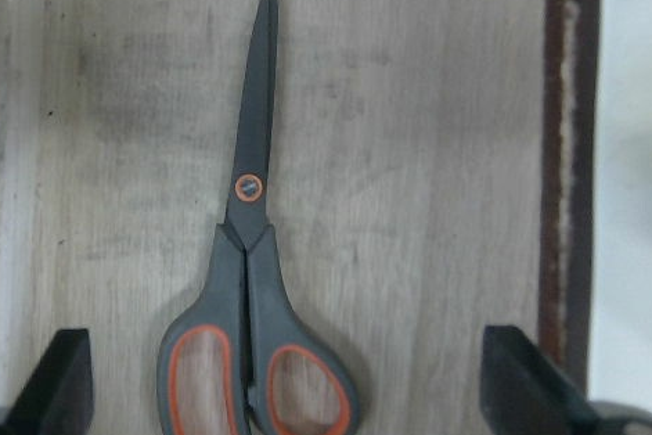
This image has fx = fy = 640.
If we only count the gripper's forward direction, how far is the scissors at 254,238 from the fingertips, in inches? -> 3.2 in from the fingertips.
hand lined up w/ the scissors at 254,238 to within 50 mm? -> Yes.
